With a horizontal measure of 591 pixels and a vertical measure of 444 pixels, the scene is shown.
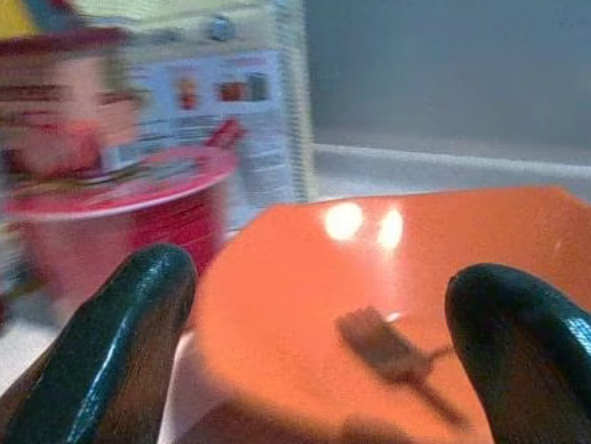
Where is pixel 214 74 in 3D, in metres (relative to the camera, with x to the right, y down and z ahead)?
(-0.056, -0.101, 0.371)

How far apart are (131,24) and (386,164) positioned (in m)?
0.240

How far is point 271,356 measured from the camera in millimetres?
206

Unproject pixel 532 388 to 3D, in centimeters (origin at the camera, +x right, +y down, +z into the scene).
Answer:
(3.3, 2.3, 7.6)

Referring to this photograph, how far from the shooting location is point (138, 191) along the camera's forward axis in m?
0.270

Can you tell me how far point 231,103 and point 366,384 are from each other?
0.227m

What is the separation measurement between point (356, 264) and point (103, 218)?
0.128 metres

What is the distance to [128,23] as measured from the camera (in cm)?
36.2

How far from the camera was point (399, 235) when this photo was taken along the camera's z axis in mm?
289

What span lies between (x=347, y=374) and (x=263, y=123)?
0.210m

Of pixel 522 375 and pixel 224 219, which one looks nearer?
pixel 522 375

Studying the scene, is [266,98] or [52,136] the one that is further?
[266,98]

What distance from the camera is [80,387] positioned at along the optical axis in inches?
2.38

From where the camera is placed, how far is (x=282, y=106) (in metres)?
0.386

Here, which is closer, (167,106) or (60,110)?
(60,110)

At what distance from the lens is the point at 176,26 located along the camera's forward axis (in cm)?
35.6

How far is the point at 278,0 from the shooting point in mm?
359
